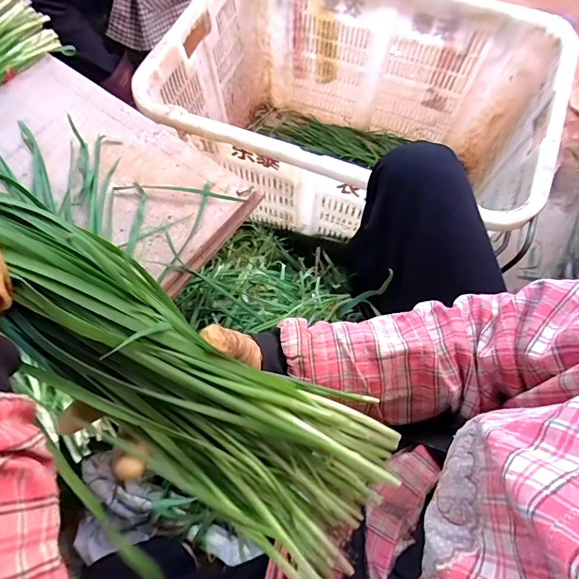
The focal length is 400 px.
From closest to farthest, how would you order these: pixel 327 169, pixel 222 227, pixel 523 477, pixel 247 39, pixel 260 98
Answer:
pixel 523 477 → pixel 222 227 → pixel 327 169 → pixel 247 39 → pixel 260 98

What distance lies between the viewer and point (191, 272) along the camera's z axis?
496mm

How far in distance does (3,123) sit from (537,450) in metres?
0.731

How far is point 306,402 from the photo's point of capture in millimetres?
274

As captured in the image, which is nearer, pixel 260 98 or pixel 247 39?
pixel 247 39

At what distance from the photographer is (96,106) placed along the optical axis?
0.585 metres

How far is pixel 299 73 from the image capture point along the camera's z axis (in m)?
0.977

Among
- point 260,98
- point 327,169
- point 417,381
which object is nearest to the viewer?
point 417,381

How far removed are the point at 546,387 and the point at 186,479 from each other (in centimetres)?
24.1

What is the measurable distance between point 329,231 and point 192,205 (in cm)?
33.3

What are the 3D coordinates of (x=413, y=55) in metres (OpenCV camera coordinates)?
(0.258, -0.490, 0.847)

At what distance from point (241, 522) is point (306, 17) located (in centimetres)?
95.6

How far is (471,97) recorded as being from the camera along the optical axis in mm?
872

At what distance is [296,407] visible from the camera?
268 mm

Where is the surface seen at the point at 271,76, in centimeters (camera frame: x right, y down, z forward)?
(-4.8, -53.3, 100.0)

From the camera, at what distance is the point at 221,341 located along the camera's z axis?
236 millimetres

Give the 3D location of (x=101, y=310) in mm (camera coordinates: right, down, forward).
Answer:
(-100, 11, 208)

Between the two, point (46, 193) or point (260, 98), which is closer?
point (46, 193)

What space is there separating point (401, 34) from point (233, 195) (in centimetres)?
57.3

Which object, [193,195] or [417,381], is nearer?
[417,381]

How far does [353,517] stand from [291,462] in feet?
0.201

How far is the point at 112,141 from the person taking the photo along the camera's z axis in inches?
22.00

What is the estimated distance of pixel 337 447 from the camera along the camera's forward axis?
27.0 centimetres
